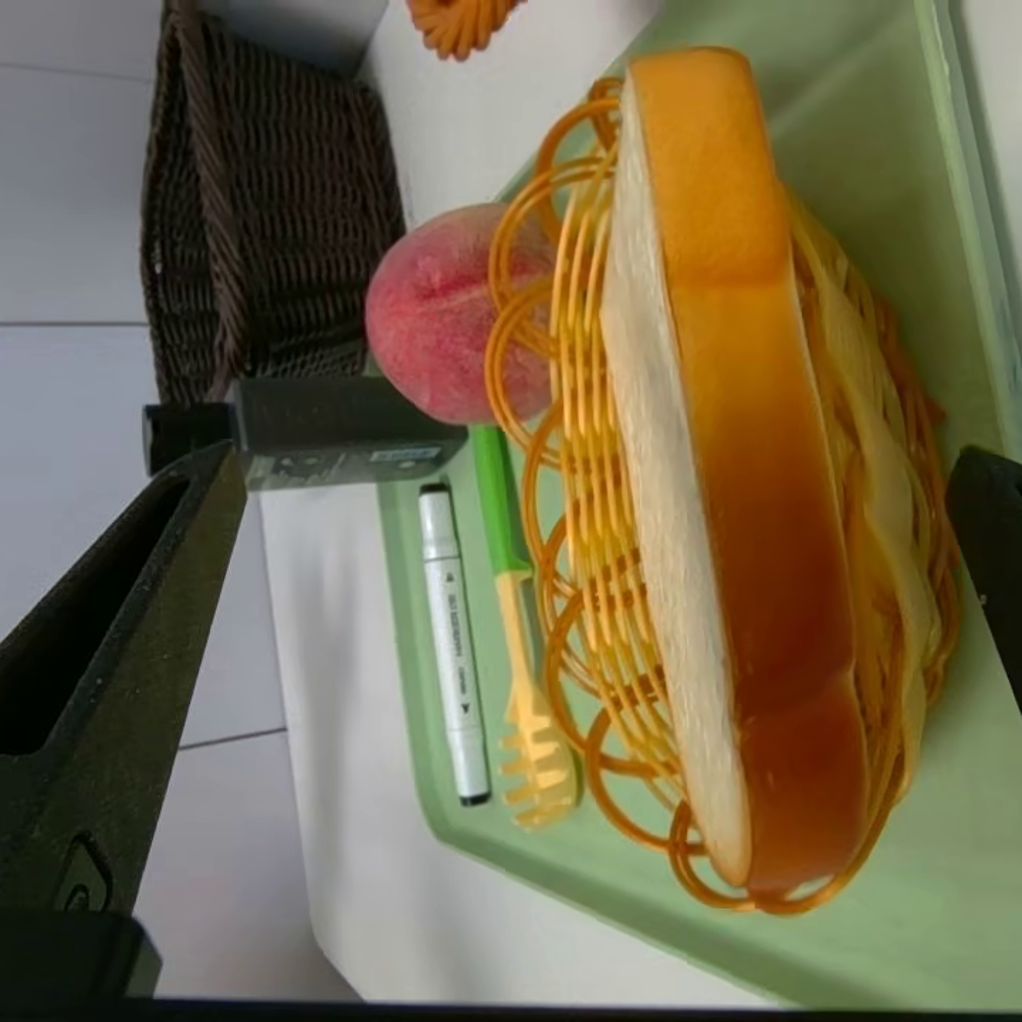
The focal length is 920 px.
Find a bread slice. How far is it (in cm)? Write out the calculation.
Pixel: (728, 463)
Endpoints: (659, 56), (800, 883)
Apparent span = sqrt((800 - 659)**2 + (883 - 56)**2) = 839 px
Physical span ~ 12.9 cm
Distance = focal length * physical span / apparent span = 920 * 12.9 / 839 = 14.1 cm
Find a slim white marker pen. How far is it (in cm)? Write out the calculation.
Pixel: (452, 633)
Endpoints: (432, 486), (473, 804)
Apparent span = sqrt((473 - 432)**2 + (804 - 486)**2) = 321 px
Physical span ~ 14.9 cm
Distance = focal length * physical span / apparent span = 920 * 14.9 / 321 = 42.7 cm
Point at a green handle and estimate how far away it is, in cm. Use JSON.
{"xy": [496, 487], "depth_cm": 37.5}
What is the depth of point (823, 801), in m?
0.134
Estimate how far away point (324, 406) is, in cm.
39.2
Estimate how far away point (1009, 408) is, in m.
0.178
